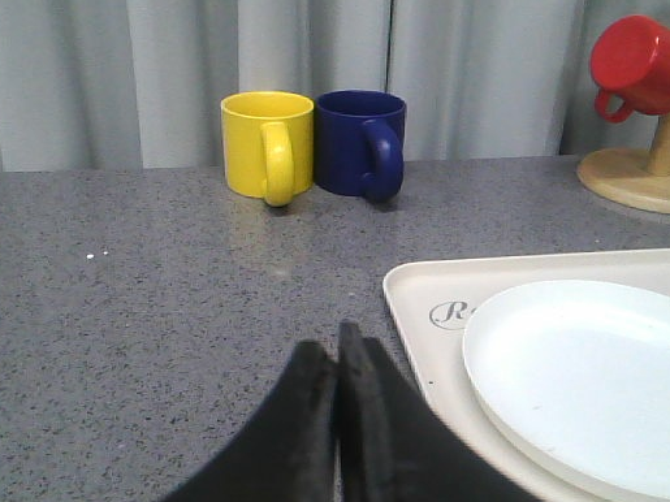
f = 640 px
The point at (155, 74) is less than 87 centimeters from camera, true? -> Yes.
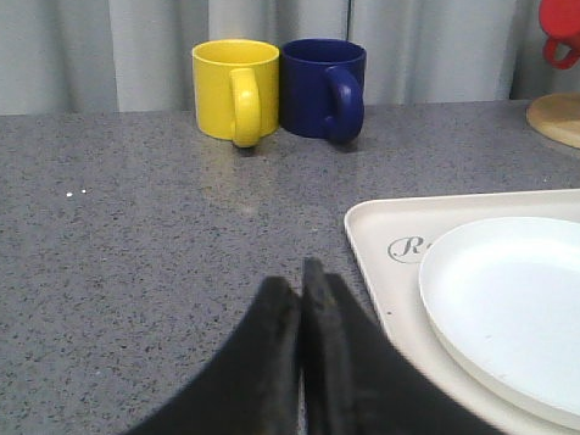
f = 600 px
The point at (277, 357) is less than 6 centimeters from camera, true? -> No.
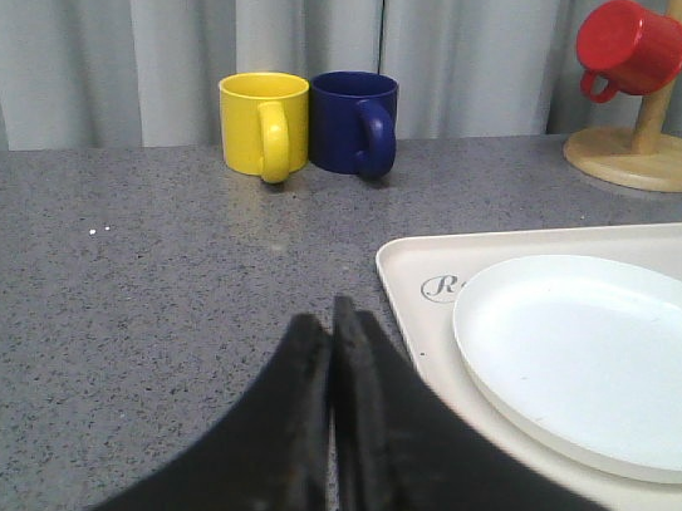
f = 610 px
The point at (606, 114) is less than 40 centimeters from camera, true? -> No.
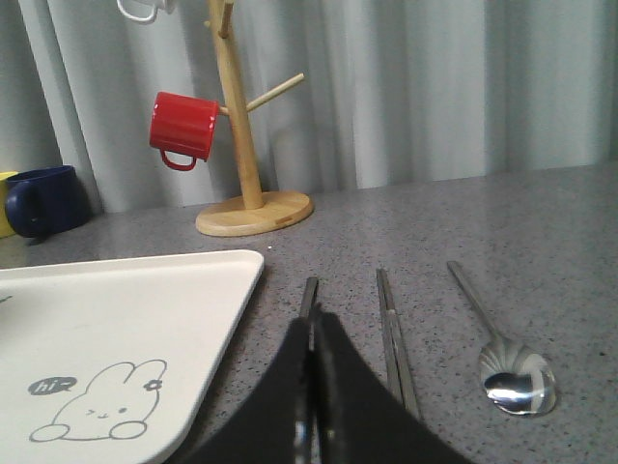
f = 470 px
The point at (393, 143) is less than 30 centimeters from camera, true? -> No.
